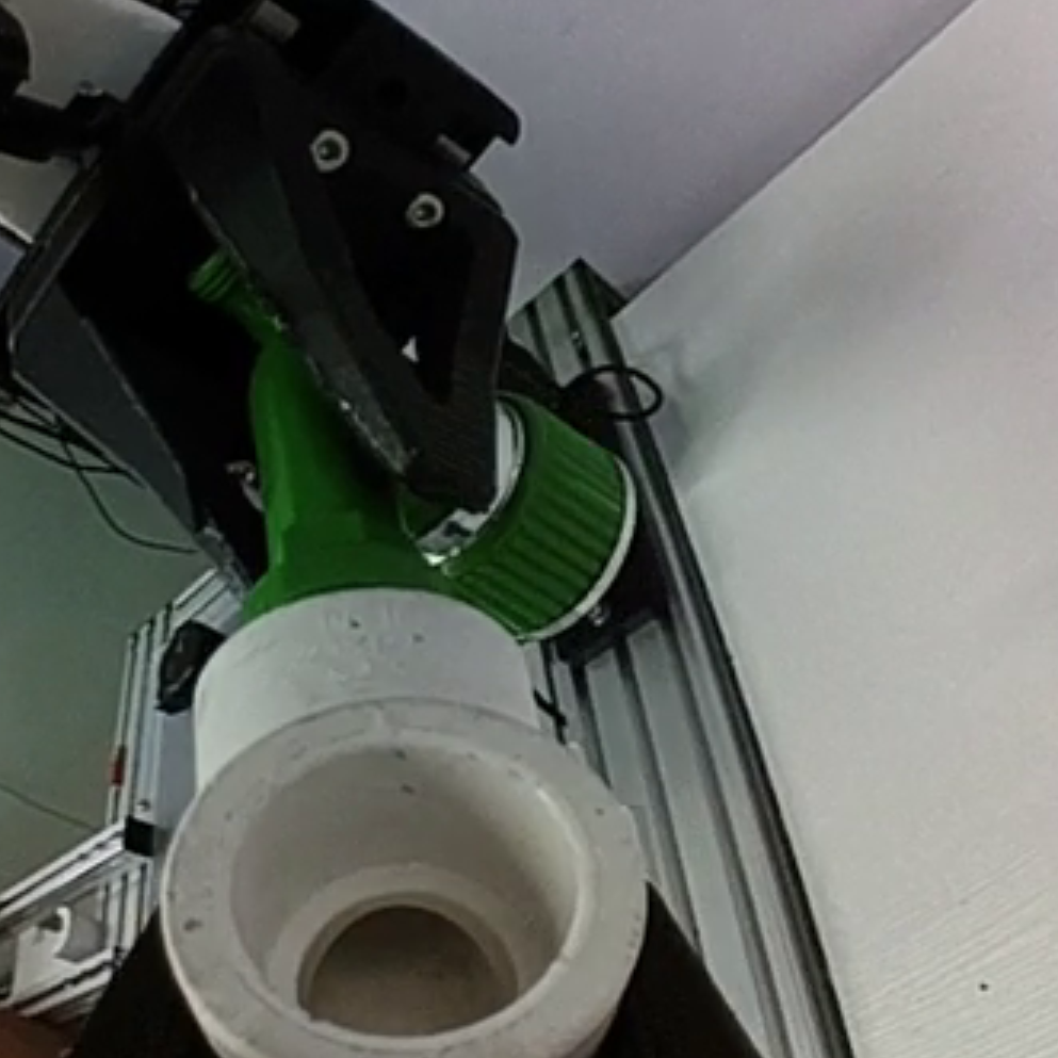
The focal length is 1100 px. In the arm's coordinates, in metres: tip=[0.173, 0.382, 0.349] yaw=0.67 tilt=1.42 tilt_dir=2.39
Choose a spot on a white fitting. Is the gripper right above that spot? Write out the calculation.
White fitting: pixel (404, 883)
Spot straight below the gripper: (435, 923)
Offset right in the picture ≈ 0.006 m (measured parallel to the ground, though from here the point appears left of the landing spot)
Offset up in the picture ≈ -0.001 m
Picture right, in the arm's axes = (cos(yaw), sin(yaw)) = (cos(0.67), sin(0.67)) = (0.784, 0.621)
Picture up, in the arm's axes = (-sin(yaw), cos(yaw)) = (-0.621, 0.784)
Move = offset right · picture right + offset up · picture up = 0.006 · (0.784, 0.621) + (-0.001) · (-0.621, 0.784) = (0.005, 0.003) m
Target = tip + move = (0.173, 0.382) + (0.005, 0.003) = (0.178, 0.385) m
Length of the move = √(0.005² + 0.003²) = 0.006 m
Lined up (within 0.02 m)? 0.006 < 0.02, so yes
